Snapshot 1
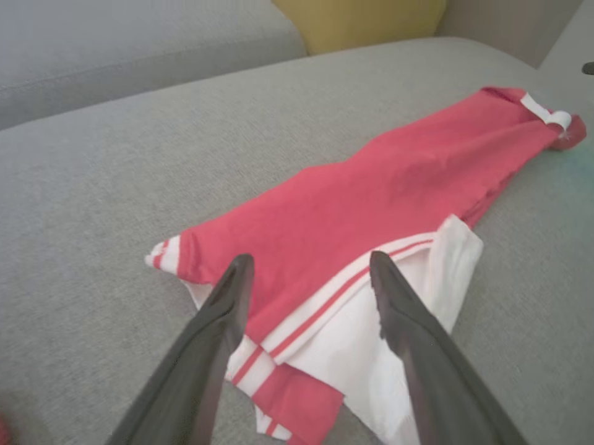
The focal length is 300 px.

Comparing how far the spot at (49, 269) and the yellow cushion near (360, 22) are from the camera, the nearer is the spot at (49, 269).
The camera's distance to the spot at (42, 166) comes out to 0.24 m.
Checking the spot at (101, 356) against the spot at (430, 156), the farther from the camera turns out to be the spot at (430, 156).
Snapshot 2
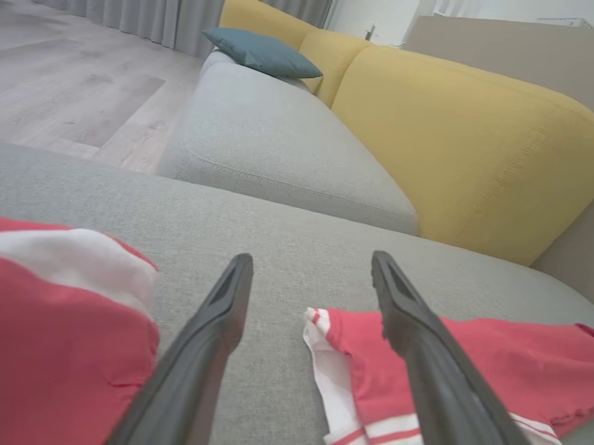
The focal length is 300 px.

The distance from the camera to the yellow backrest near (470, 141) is 0.66 m.
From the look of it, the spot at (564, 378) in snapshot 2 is 0.24 m from the camera.
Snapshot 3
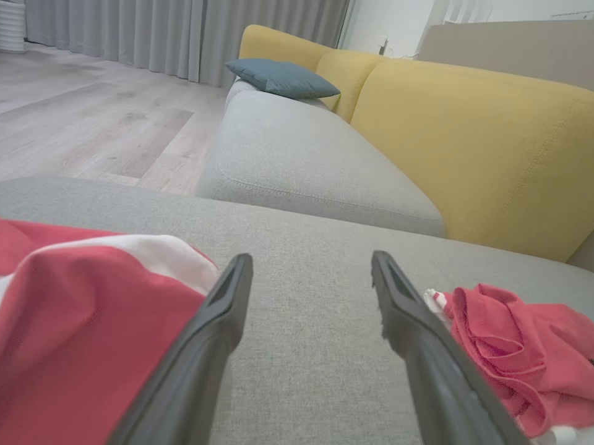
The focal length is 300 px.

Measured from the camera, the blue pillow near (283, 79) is 1.56 m away.
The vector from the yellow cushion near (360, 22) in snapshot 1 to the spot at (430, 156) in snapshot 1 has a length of 0.45 m.
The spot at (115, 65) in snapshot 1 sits 0.43 m from the camera.
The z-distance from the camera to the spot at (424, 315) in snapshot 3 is 0.07 m.
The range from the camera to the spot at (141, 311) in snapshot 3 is 0.14 m.
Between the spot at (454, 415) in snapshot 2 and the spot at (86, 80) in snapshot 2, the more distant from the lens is the spot at (86, 80) in snapshot 2.
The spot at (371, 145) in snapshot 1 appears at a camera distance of 0.25 m.
